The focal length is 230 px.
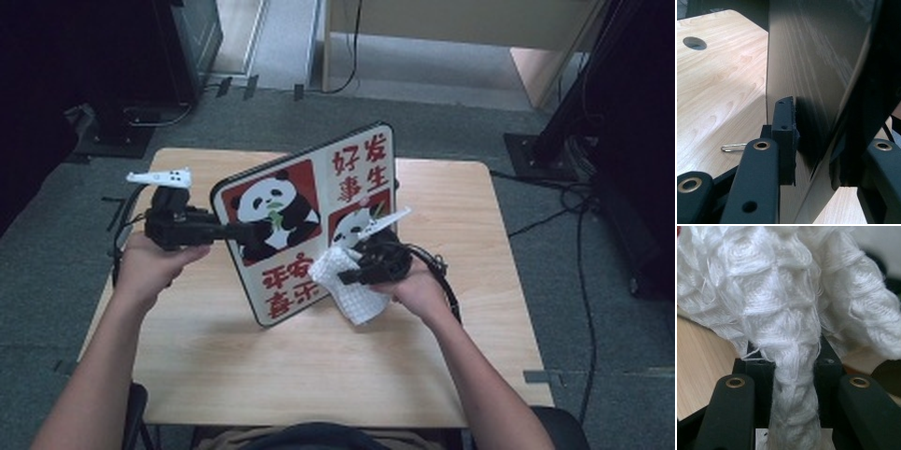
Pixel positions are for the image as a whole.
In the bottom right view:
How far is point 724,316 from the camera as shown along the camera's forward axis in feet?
0.31

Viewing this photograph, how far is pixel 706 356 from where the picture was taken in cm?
17.6

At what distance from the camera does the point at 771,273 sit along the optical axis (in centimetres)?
6.9

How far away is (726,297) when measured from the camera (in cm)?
7.8

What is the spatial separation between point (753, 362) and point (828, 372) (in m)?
0.03

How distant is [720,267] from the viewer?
73mm

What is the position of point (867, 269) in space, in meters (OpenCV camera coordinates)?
(0.026, -0.023, 0.081)

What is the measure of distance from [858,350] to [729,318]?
2.17 inches

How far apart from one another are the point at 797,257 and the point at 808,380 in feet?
0.13

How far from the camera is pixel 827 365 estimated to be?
3.08 inches

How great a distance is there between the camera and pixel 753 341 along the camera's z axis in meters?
0.08

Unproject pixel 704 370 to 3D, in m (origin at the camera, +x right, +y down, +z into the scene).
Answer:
(-0.064, 0.025, 0.172)

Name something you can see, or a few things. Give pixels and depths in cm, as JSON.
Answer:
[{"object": "cloth", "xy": [790, 312], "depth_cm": 7.3}]

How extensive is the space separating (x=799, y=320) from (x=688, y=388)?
13.2 centimetres

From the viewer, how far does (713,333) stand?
181 mm
